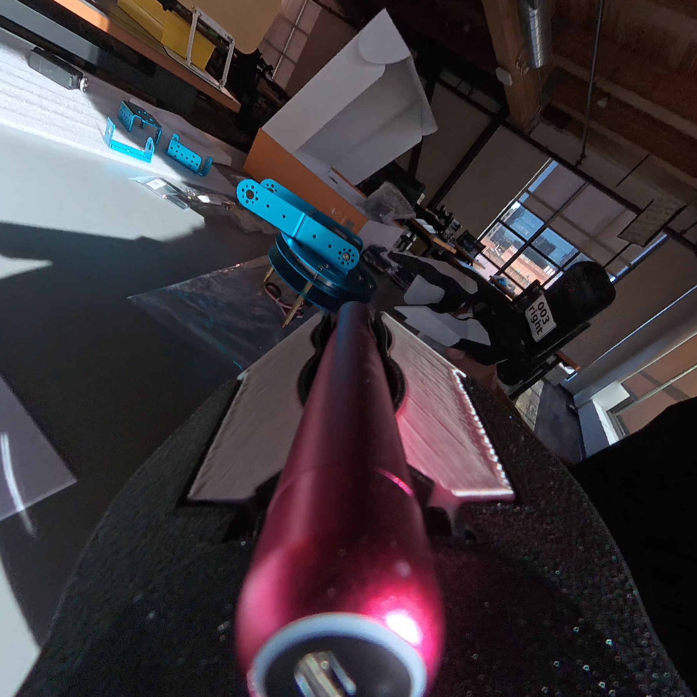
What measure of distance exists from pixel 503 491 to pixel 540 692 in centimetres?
3.0

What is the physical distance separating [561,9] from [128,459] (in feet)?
18.89

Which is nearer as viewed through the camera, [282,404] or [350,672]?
[350,672]

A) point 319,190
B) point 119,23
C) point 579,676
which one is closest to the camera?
point 579,676

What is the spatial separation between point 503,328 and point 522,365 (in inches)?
1.97

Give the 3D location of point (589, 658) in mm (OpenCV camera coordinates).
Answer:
(31, 40, 40)

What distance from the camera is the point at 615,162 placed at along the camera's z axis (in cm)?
460.6

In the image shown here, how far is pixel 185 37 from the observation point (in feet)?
3.79

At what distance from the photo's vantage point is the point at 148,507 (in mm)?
62

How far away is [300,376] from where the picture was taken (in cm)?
9.5

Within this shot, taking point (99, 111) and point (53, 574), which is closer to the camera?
point (53, 574)

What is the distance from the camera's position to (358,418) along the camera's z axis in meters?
0.07

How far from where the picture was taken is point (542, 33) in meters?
3.27

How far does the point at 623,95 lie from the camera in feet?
11.64

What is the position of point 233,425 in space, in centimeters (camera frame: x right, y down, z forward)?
(-2.9, 1.9, 7.9)

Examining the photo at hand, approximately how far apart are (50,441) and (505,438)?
191mm

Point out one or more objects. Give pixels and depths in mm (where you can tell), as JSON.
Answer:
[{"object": "windows", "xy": [549, 237]}, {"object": "pink screwdriver", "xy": [348, 475], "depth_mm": 52}, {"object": "table", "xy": [66, 197], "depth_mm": 273}, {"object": "scattered blue brackets", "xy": [130, 152], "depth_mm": 383}, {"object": "blue bracket assembly", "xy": [307, 245], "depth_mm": 307}]

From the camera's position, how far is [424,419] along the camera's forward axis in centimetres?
8.0
